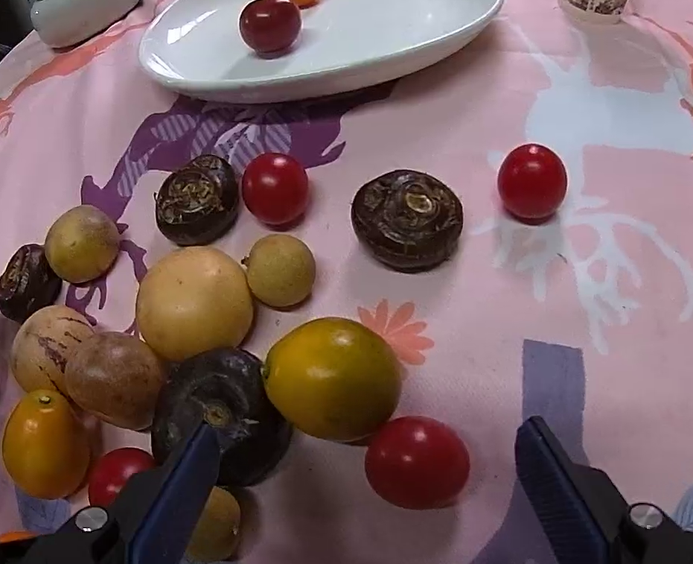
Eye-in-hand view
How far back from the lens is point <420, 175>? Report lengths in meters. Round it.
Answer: About 0.18 meters.
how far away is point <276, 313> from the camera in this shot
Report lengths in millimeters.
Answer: The depth is 180 millimeters.
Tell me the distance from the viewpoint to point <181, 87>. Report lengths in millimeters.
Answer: About 226 millimeters.
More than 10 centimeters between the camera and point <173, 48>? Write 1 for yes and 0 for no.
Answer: 1
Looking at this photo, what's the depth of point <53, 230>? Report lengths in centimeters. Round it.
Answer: Roughly 19 centimeters.
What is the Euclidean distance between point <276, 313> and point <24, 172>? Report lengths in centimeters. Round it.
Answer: 25 centimeters or so.
